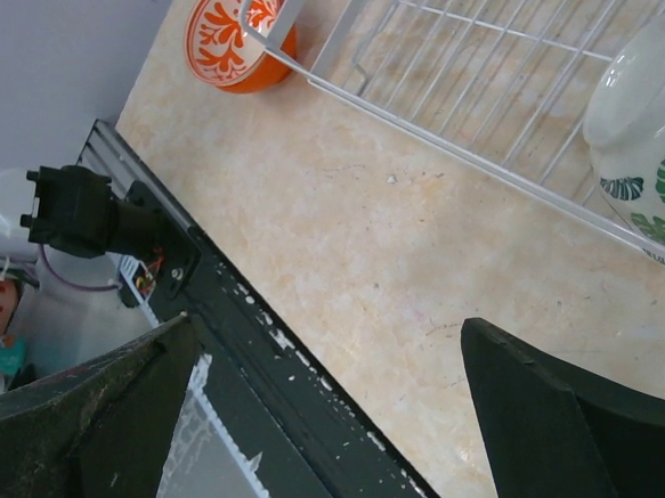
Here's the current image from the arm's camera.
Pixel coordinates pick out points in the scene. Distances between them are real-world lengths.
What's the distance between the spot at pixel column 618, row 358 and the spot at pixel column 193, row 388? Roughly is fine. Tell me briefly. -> Around 398 millimetres.
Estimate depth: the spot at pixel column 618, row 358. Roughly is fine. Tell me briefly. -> 257 millimetres from the camera.
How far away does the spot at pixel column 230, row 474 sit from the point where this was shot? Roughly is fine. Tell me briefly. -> The depth is 424 millimetres.
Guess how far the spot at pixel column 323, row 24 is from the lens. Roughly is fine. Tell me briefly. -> Estimated at 462 millimetres.
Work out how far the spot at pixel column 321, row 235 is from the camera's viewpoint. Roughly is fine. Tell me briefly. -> The depth is 414 millimetres.
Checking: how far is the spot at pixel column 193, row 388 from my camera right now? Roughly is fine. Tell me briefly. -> I'd say 480 millimetres.
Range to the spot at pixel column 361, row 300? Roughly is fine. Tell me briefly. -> Maybe 376 millimetres.
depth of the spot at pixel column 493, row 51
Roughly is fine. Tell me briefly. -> I'd say 341 millimetres.
